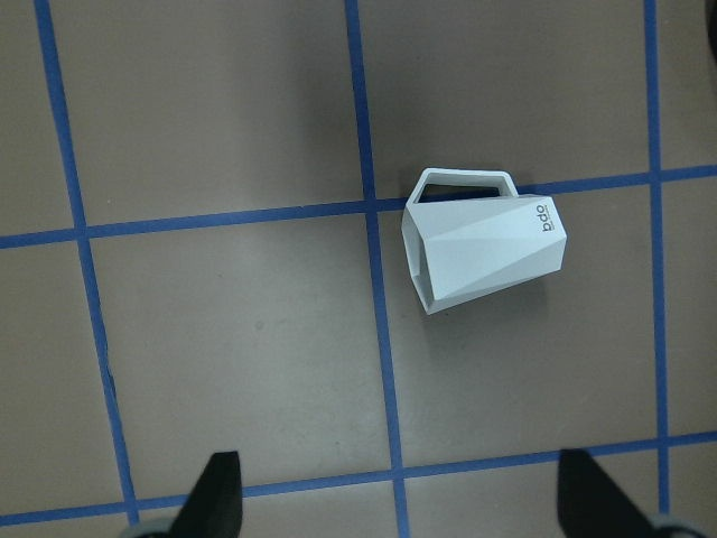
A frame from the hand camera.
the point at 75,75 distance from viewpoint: 41 centimeters
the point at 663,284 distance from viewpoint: 46 centimeters
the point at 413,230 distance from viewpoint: 39 centimeters
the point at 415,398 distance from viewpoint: 46 centimeters
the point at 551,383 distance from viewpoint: 47 centimeters
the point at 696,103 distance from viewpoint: 44 centimeters
